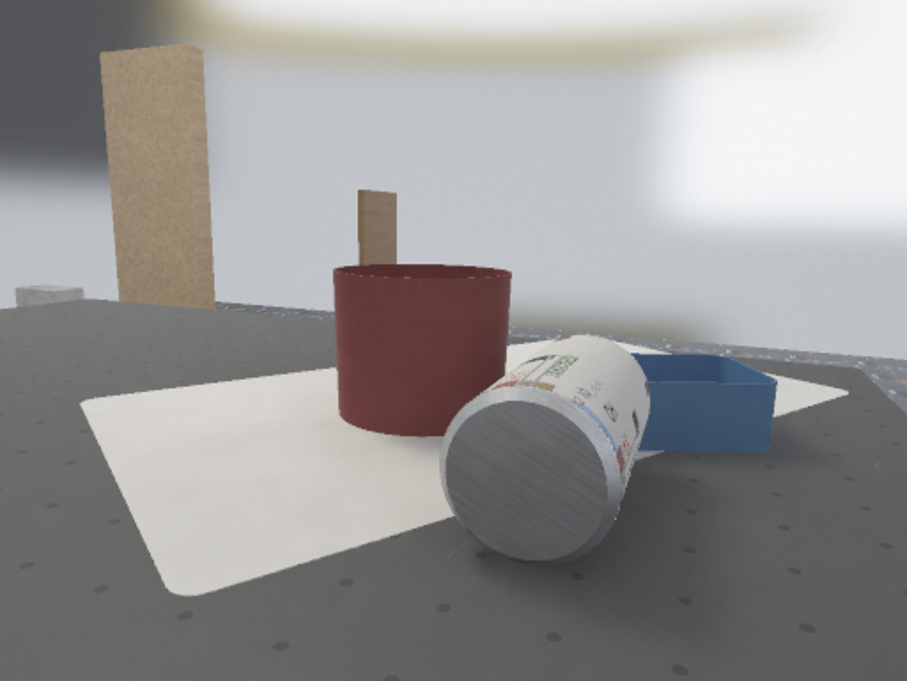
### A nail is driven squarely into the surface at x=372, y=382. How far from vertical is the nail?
around 88 deg

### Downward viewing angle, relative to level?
around 11 deg

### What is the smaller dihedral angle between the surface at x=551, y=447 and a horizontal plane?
around 90 deg

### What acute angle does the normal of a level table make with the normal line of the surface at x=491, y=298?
around 89 deg

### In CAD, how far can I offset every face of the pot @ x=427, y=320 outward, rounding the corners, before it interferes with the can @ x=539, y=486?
around 35 millimeters

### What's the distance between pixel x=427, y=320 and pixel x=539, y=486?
around 149 millimeters

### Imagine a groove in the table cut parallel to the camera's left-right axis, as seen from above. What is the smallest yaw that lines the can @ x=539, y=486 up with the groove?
around 68 deg

